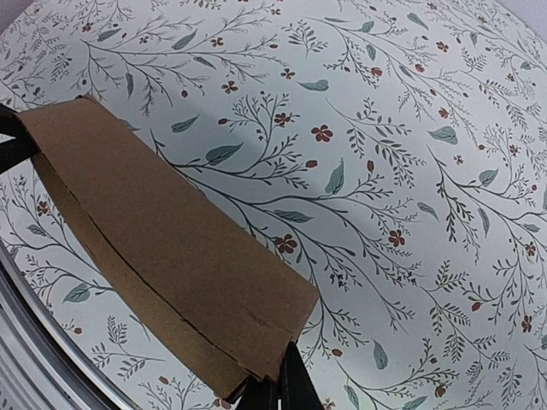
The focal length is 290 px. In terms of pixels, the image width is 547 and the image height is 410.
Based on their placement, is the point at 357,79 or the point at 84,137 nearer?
the point at 84,137

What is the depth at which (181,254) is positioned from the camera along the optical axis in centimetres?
10.1

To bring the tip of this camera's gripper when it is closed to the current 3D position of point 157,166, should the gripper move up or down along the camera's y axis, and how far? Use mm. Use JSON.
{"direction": "up", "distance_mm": 71}

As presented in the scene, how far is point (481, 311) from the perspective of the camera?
0.201 metres

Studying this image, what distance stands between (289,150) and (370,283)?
12.3cm

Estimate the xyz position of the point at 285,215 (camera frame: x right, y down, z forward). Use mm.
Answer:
(8, 9, 221)

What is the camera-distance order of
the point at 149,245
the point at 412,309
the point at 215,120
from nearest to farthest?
1. the point at 149,245
2. the point at 412,309
3. the point at 215,120

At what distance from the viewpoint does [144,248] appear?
97mm

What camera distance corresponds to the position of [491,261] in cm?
21.1

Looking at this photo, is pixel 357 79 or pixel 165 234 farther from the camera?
pixel 357 79

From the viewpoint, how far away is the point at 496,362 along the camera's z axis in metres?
0.189

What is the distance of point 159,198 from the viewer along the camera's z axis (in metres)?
0.120

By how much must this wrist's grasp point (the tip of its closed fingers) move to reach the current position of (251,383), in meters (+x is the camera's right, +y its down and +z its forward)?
(-0.007, -0.005, -0.026)

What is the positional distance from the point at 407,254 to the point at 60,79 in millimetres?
403

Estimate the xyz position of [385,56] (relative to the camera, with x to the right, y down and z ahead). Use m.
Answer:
(0.114, -0.150, 0.259)

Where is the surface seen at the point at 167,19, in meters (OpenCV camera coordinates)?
(-0.123, -0.210, 0.272)

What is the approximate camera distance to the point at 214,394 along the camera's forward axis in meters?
0.188

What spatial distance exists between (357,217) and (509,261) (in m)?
0.166

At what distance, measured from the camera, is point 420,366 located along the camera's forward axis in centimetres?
19.2

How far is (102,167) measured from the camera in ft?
0.391

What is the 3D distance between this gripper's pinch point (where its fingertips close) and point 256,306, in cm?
1.9

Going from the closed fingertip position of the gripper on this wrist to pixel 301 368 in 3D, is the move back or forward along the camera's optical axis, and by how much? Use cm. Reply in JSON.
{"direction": "back", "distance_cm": 1.7}

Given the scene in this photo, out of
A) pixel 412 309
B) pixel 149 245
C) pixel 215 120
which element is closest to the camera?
pixel 149 245

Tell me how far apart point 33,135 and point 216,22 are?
233 millimetres

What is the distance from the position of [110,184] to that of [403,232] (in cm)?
20.6

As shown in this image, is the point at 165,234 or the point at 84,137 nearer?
the point at 165,234

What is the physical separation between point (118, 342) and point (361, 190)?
0.769ft
